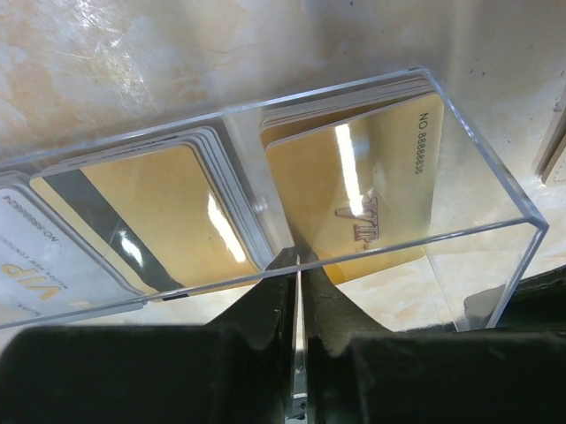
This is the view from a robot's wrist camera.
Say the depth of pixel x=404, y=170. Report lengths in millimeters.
128 millimeters.
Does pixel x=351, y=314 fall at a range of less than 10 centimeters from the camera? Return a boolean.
True
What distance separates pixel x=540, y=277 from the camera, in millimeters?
103 millimeters.
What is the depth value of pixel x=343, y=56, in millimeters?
110 millimeters.
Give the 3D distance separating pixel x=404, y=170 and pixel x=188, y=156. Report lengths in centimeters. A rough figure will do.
7 centimeters.
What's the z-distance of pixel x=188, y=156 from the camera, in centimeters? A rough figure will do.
13 centimeters.
